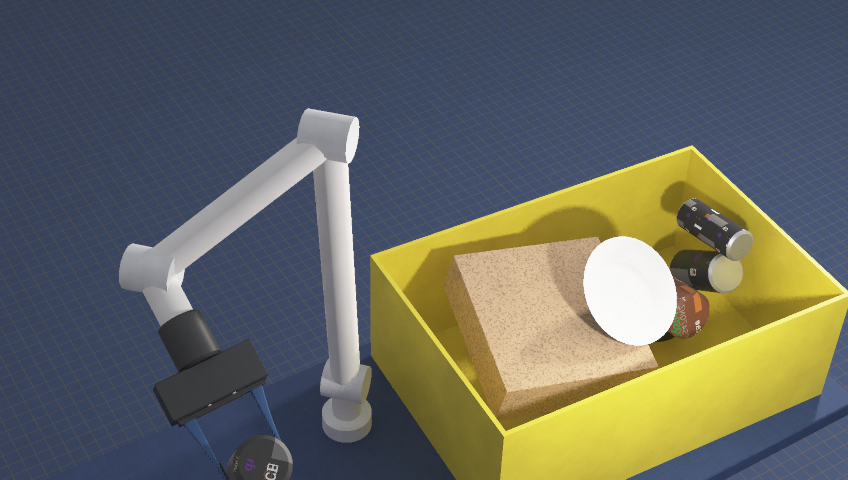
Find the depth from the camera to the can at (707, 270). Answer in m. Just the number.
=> 2.26
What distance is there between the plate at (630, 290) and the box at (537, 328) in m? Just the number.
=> 0.16
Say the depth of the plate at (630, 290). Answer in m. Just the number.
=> 2.16
